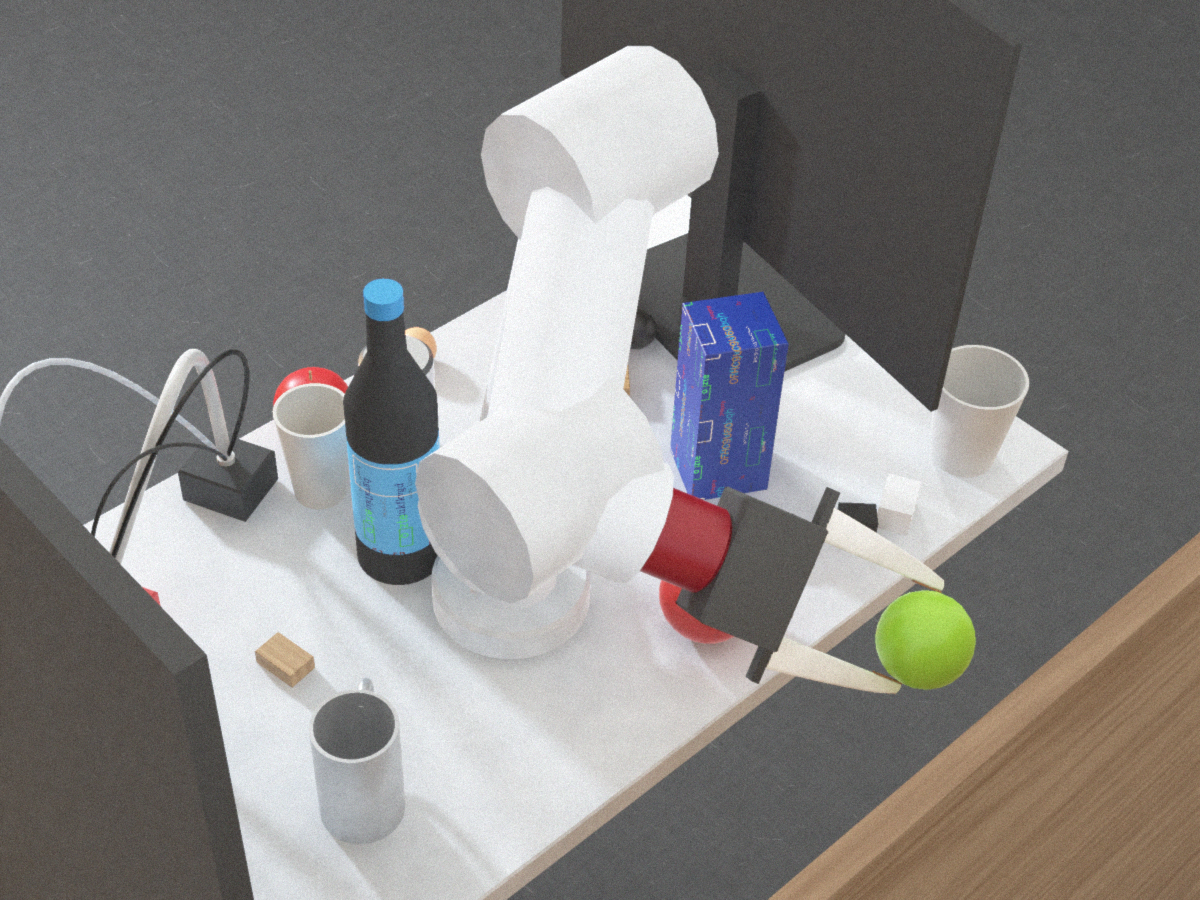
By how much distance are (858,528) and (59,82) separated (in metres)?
2.534

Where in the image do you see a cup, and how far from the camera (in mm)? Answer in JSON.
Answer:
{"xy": [314, 454], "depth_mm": 1576}

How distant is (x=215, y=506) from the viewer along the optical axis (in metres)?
1.623

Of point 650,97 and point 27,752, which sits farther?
point 27,752

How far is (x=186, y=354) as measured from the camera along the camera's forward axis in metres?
1.449

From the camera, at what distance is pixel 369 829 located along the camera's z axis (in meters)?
1.384

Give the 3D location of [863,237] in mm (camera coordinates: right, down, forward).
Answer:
(229, -185, 1585)

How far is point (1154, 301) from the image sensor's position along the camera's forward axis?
9.745ft

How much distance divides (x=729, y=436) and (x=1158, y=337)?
1.523 meters

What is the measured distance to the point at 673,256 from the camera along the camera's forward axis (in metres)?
1.890

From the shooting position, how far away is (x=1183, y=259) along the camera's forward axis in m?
3.049

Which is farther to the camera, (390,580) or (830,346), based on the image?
(830,346)

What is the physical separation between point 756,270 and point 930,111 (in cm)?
45.5

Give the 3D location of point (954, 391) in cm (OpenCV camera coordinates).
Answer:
(33.0, -5.5, 169.8)

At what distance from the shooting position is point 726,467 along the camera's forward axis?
163.7 centimetres

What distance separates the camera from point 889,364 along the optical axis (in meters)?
1.625

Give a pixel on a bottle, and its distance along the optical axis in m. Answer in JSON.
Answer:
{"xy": [389, 444], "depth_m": 1.455}

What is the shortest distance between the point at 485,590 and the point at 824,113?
0.648 meters

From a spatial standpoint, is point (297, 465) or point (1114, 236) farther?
point (1114, 236)
